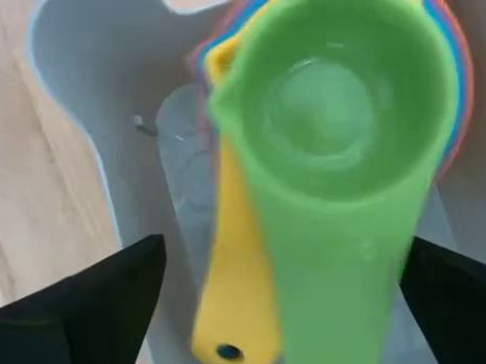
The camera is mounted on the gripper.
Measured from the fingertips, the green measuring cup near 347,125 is 43 mm away.
